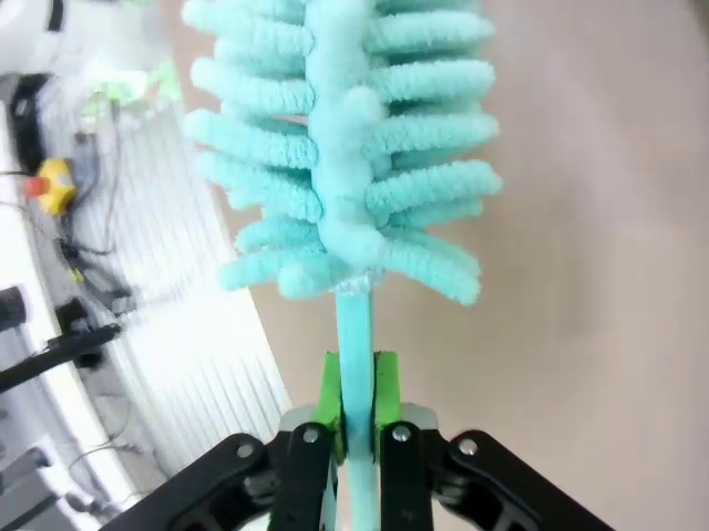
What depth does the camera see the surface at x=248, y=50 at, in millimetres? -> Estimated at 83 mm.
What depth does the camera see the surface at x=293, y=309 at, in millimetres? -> Estimated at 343 mm.
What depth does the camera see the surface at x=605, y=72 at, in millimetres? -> Estimated at 217 mm.
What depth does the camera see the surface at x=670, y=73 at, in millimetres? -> Estimated at 198 mm.
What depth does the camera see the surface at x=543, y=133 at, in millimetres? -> Estimated at 245 mm.
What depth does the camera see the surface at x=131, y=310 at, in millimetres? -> Estimated at 616 mm.
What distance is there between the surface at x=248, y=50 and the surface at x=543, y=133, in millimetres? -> About 229 mm.
